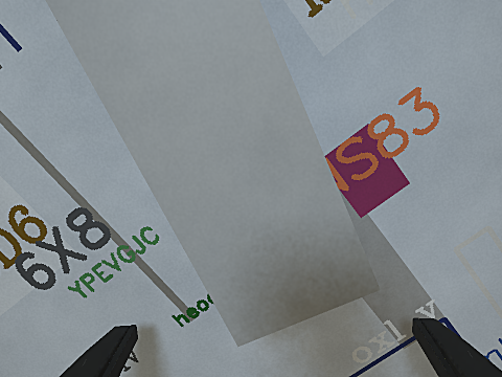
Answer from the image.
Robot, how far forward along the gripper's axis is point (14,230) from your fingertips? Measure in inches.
0.5
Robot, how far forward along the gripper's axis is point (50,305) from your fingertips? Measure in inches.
0.5
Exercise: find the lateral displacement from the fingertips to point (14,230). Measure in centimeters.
8.4 to the left
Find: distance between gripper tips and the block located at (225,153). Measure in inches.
2.6
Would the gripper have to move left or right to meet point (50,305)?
left
